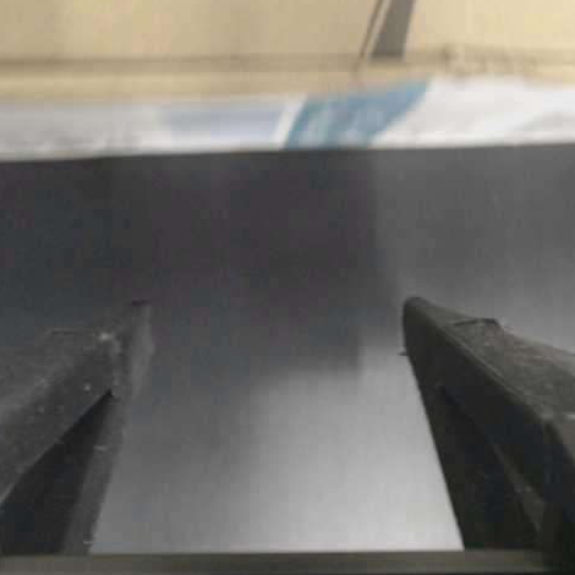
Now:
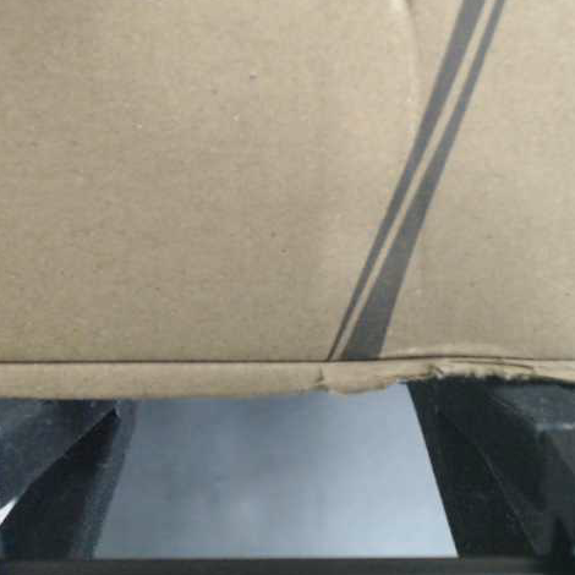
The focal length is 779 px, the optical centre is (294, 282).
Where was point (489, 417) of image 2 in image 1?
on the gripper
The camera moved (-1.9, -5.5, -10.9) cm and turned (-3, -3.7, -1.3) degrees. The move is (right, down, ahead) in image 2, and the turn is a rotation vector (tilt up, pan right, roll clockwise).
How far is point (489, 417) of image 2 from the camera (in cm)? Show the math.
Same point in image 1: it moves with the camera, so can't triangulate
Depth: about 10.4 cm
